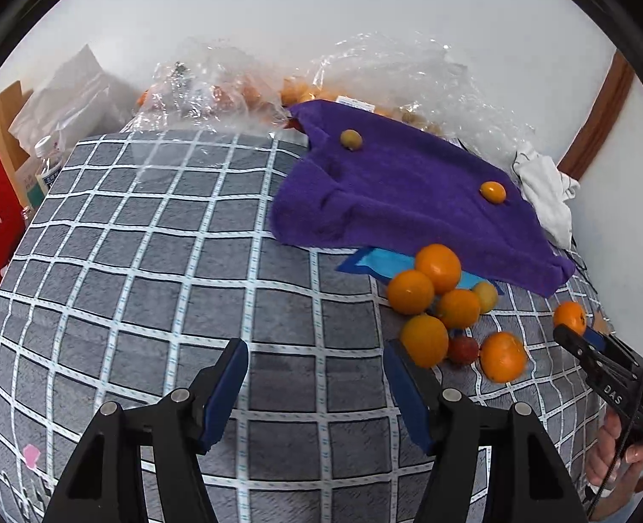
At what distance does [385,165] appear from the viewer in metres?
0.29

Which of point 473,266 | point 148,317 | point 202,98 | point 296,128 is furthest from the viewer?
point 296,128

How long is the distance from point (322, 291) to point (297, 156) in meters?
0.15

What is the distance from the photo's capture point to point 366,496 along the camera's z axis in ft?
0.32

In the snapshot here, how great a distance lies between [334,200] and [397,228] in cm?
5.4

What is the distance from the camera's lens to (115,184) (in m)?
0.18

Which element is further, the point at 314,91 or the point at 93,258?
the point at 314,91

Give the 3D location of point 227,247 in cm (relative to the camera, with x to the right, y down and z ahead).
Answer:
(-6.5, -1.0, 17.3)

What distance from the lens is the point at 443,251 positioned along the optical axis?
0.19 metres

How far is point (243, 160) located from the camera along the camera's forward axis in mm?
232

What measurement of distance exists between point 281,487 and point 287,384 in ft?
0.19

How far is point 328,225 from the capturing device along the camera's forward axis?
0.581 ft

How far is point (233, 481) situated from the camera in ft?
0.29

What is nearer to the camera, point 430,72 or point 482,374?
point 482,374

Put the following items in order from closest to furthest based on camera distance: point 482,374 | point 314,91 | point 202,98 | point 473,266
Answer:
1. point 482,374
2. point 473,266
3. point 202,98
4. point 314,91

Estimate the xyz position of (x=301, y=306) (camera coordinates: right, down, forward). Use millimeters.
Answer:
(-12, 28, 159)

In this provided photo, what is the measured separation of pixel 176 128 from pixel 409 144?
11.66 inches

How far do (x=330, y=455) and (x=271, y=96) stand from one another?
1.132 ft

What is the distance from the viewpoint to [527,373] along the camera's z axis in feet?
0.56

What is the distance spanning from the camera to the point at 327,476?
0.10 metres

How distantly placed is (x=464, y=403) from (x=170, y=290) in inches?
6.44

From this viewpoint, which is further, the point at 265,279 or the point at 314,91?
the point at 314,91

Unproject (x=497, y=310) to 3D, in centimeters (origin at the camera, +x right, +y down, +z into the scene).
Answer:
(16.8, 4.4, 20.5)
